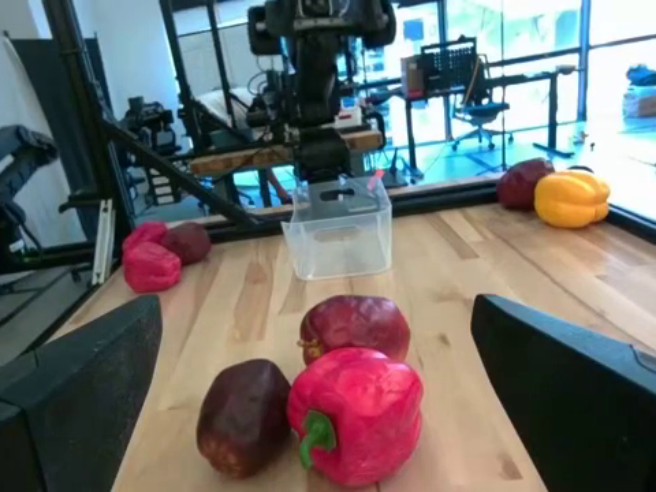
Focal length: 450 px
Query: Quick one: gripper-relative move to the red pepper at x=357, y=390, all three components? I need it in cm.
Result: In gripper coordinates, the offset from the fingertips to the red pepper at x=357, y=390 is 2.8 centimeters to the right, 10.6 centimeters down and 10.9 centimeters forward.
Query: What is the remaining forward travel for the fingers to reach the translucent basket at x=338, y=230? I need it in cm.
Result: For the fingertips to be even with the translucent basket at x=338, y=230, the arm must advance 40.4 centimeters.
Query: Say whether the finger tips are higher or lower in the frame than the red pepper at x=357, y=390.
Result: The finger tips are higher in the frame.
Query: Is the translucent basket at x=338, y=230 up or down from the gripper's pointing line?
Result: To aim directly at the translucent basket at x=338, y=230, the end effector must shift, in its own frame, down.
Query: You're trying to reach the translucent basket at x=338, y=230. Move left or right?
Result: Compared with the jaws, the translucent basket at x=338, y=230 is off to the right.
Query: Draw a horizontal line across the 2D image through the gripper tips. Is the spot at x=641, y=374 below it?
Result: Yes.
